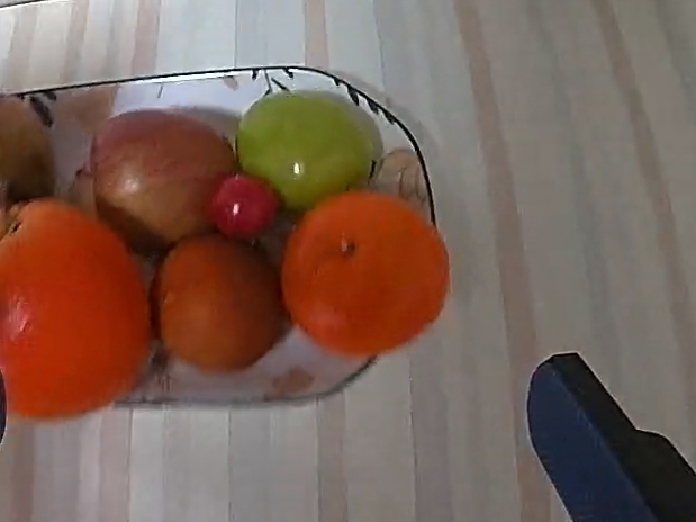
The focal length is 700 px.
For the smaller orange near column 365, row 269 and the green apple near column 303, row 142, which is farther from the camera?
green apple

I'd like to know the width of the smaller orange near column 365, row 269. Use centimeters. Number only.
6.1

